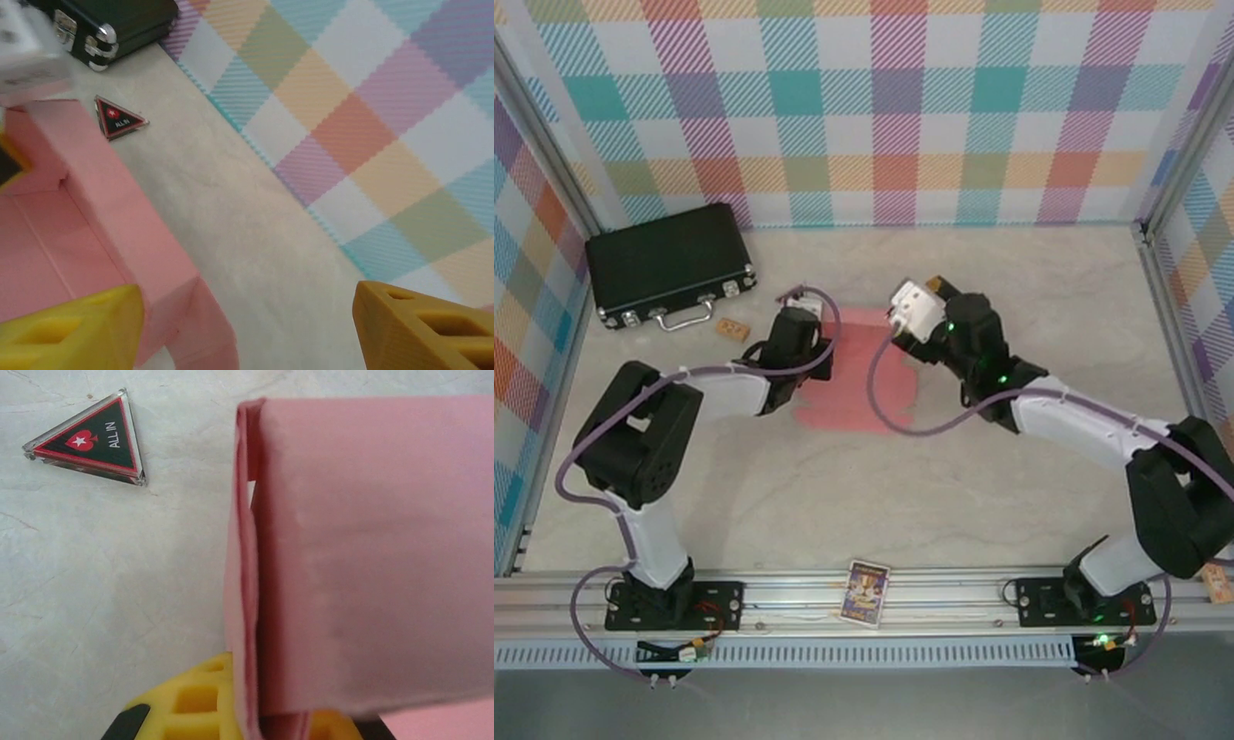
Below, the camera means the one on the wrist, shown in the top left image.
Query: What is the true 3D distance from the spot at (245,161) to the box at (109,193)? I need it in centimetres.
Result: 30.5
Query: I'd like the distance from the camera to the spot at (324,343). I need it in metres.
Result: 0.357
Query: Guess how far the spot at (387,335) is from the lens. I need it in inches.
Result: 2.9
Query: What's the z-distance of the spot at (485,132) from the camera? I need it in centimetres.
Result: 34.9
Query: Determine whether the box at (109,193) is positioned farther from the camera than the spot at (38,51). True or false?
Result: true
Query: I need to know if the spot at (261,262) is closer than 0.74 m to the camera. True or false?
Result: true
